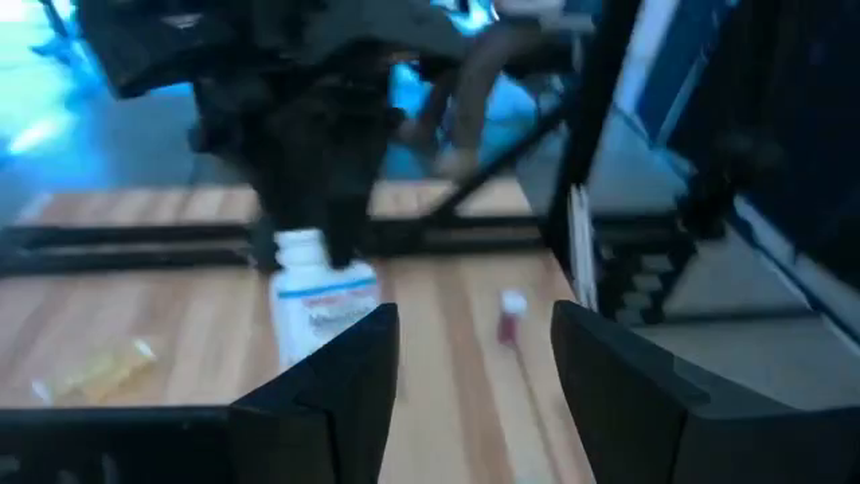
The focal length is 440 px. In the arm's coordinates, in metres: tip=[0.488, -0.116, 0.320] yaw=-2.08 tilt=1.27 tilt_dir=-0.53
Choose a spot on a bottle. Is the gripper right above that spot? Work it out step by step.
Bottle: at (324, 312)
Spot straight below the gripper: below the picture
Offset right in the picture ≈ -0.058 m
Offset up in the picture ≈ 0.069 m
Picture right, in the arm's axes = (cos(yaw), sin(yaw)) = (cos(-2.08), sin(-2.08)) = (-0.487, -0.873)
Picture up, in the arm's axes = (-sin(yaw), cos(yaw)) = (0.873, -0.487)
Move = offset right × picture right + offset up × picture up = -0.058 × (-0.487, -0.873) + 0.069 × (0.873, -0.487) = (0.088, 0.017) m
Target = tip + move = (0.488, -0.116) + (0.088, 0.017) = (0.576, -0.099) m
Length of the move = √(0.088² + 0.017²) = 0.090 m
Lined up (within 0.02 m)? 0.090 ≥ 0.02, so no
